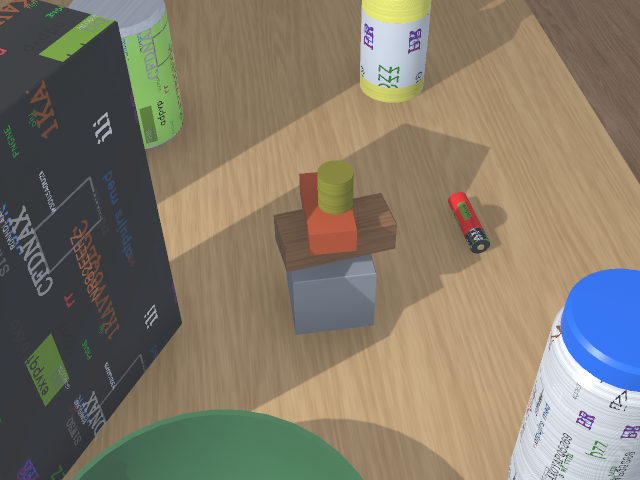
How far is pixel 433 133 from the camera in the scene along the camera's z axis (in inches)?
26.01

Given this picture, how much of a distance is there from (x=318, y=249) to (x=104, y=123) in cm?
14.2

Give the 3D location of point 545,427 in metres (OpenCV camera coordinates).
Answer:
(0.104, 0.086, 0.373)

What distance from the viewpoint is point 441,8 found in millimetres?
799

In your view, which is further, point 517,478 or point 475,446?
point 475,446

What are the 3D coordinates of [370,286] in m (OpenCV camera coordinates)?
(0.031, 0.028, 0.494)

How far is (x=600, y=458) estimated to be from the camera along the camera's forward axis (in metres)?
0.359

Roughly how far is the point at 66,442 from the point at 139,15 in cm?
30.8

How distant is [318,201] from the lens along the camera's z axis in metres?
0.468

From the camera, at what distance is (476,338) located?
1.687 feet

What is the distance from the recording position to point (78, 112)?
0.363m

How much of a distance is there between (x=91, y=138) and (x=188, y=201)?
23.1cm

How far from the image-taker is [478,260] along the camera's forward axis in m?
0.561

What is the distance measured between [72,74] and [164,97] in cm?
27.8

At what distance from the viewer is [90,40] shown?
356mm

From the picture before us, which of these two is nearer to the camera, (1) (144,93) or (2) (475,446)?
(2) (475,446)

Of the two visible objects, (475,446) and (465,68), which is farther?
(465,68)
